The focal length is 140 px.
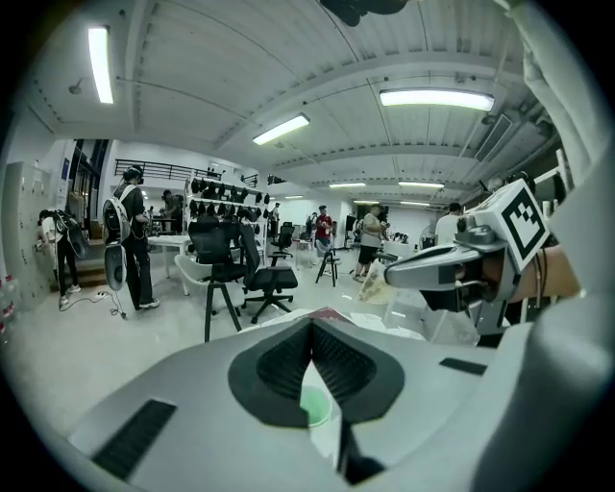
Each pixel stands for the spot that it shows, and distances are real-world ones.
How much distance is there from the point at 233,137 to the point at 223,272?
2603 millimetres

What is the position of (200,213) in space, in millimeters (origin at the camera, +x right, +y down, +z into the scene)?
(-2070, -630, 2431)

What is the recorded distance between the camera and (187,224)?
7.483 ft

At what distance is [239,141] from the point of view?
8.787 ft

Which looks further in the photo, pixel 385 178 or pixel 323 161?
pixel 385 178

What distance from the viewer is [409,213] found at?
14.486ft

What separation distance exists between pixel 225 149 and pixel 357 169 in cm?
360.5

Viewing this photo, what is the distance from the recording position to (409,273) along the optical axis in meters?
0.133

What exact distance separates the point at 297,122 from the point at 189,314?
277.4cm

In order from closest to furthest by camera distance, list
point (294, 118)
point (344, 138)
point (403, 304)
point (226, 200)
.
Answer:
point (294, 118), point (403, 304), point (344, 138), point (226, 200)

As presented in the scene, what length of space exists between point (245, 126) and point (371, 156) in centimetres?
246.9

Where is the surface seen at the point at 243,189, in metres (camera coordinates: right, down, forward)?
(-1.457, -1.311, 3.093)

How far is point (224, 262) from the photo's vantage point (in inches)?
72.30

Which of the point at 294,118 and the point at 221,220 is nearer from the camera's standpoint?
the point at 294,118

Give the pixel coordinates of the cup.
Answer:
(316,404)

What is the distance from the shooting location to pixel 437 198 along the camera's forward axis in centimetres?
385.3

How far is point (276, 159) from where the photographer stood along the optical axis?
11.899ft

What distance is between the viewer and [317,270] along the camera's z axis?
3.355 m
